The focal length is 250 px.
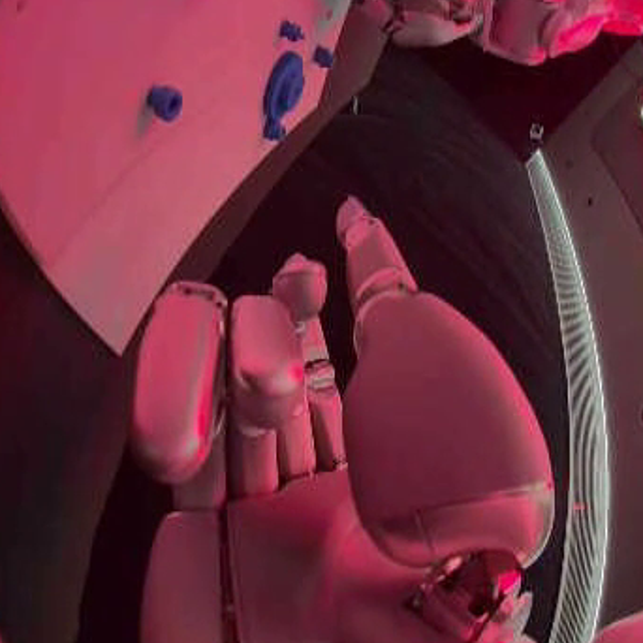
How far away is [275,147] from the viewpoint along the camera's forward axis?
1.079 feet

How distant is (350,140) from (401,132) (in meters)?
0.420

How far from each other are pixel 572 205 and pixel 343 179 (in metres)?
2.067

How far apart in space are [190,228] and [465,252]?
115.8 centimetres

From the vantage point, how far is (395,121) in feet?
4.275

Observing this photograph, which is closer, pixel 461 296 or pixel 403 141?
pixel 461 296

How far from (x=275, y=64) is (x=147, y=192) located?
0.151 meters

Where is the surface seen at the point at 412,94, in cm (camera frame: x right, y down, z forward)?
(66.7, -142.7, 158.8)

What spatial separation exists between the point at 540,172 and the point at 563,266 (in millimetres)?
1185

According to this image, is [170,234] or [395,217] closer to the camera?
[170,234]

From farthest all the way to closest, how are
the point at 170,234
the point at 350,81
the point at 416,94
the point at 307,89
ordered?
the point at 416,94, the point at 350,81, the point at 307,89, the point at 170,234

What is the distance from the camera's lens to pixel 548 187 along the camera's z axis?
1668 mm

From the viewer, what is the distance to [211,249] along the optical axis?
29.6 cm

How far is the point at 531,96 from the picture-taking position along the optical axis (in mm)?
1665

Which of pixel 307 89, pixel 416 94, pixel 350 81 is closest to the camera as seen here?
pixel 307 89

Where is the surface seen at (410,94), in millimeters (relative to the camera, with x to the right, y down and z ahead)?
(646, -1414, 1577)

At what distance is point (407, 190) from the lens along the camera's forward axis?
3.486ft

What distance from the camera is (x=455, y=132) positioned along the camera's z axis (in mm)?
1581

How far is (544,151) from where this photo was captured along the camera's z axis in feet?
6.028

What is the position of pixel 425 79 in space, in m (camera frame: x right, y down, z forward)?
(0.945, -1.889, 1.883)

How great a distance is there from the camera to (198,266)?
0.920ft

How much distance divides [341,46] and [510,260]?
135.7 centimetres

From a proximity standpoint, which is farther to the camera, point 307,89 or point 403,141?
point 403,141
